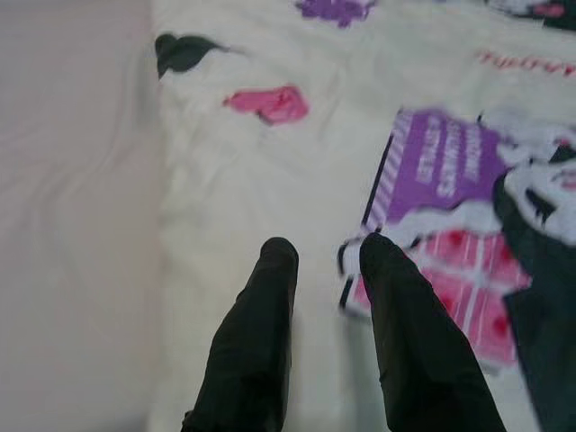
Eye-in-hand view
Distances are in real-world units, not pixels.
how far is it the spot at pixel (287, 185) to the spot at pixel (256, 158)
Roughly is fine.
3 cm
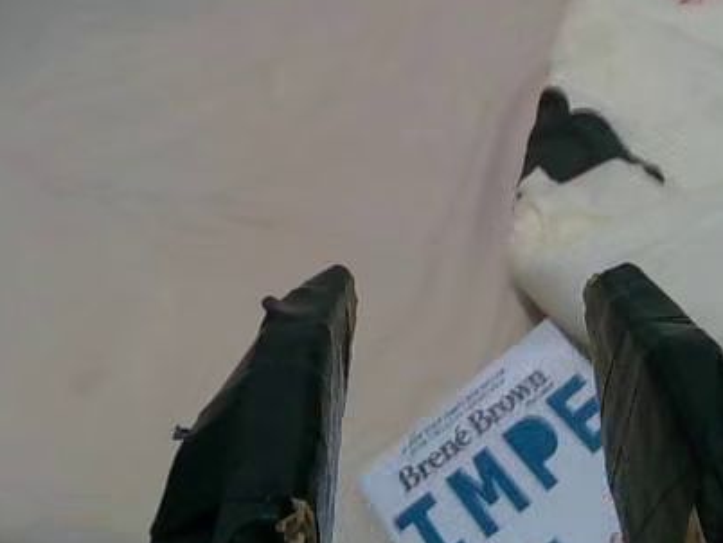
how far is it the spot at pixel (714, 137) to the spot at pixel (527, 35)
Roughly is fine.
29 cm
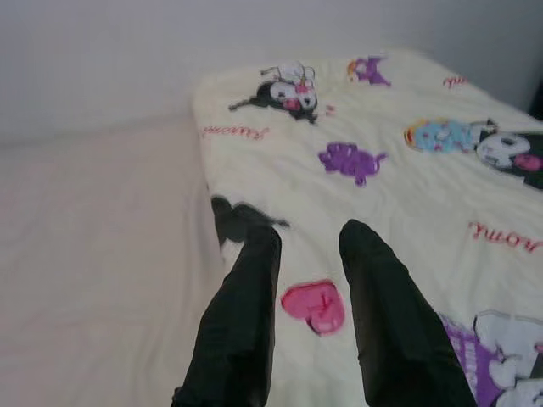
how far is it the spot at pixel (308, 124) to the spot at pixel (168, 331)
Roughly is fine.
48 cm
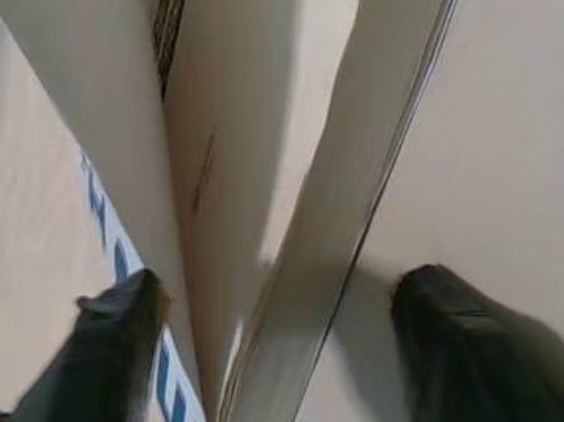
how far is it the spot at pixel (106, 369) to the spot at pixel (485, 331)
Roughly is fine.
5 cm
